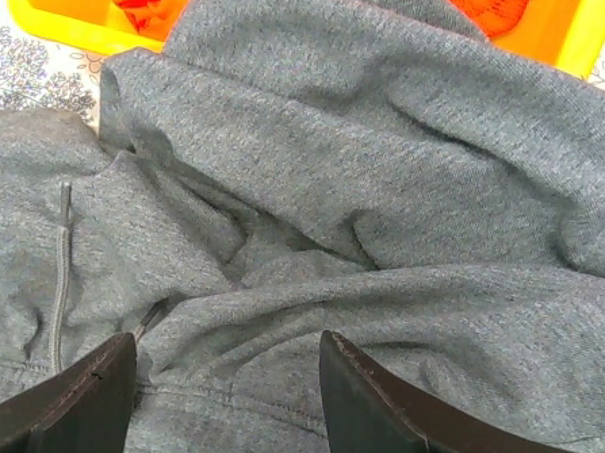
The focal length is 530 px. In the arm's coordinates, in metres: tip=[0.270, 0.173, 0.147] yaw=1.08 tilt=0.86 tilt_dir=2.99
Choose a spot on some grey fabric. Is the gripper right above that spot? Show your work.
Grey fabric: at (329, 160)
Spot straight below the gripper: (280, 316)
Gap right in the image ~ 0.018 m
Gap up in the image ~ 0.056 m
Image right, in the arm's axes = (cos(yaw), sin(yaw)) = (cos(1.08), sin(1.08)) = (0.471, 0.882)
Image up, in the arm's axes = (-sin(yaw), cos(yaw)) = (-0.882, 0.471)
Move = gap right * image right + gap up * image up = 0.018 * (0.471, 0.882) + 0.056 * (-0.882, 0.471) = (-0.041, 0.042) m
Target = tip + move = (0.270, 0.173) + (-0.041, 0.042) = (0.229, 0.215) m
Length of the move = sqrt((-0.041)**2 + 0.042**2) = 0.059 m
Lined up (within 0.02 m)? 0.059 >= 0.02, so no
